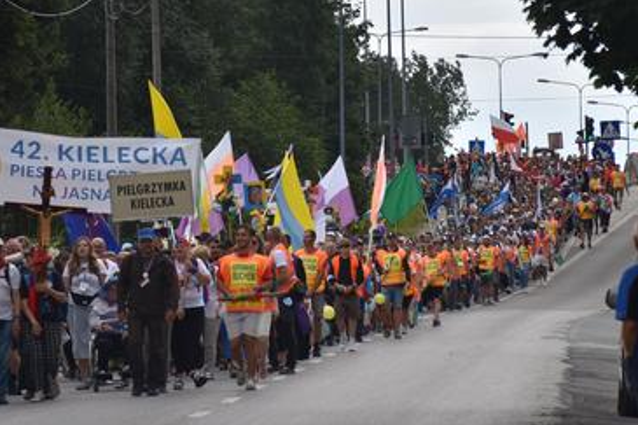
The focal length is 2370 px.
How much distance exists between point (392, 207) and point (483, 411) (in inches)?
1248

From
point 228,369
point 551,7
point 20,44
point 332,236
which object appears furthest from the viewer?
point 20,44

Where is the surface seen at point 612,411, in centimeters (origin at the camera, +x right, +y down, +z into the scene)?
(296, 201, 2408)

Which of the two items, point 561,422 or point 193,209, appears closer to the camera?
point 561,422

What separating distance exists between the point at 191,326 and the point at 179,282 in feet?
4.04

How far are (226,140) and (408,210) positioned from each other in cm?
1439

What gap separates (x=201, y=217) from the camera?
37.3m

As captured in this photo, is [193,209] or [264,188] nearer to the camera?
[193,209]

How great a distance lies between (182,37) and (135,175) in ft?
151

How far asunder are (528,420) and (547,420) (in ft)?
0.82

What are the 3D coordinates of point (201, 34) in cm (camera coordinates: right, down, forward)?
(-387, -589, 7817)

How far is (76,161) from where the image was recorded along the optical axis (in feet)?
109

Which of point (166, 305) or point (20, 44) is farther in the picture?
point (20, 44)

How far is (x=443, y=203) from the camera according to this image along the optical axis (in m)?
79.8

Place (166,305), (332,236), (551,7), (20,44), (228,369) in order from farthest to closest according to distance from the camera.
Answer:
(20,44), (332,236), (228,369), (166,305), (551,7)

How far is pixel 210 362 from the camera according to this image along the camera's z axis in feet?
103

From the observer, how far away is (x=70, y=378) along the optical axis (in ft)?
101

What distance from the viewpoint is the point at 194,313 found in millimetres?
28752

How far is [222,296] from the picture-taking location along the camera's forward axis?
27993 mm

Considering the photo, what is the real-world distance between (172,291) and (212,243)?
7171 millimetres

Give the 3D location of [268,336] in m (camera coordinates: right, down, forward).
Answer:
(-0.61, 1.49, 28.60)

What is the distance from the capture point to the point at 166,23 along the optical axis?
250 feet

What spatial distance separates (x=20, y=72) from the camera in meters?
65.3
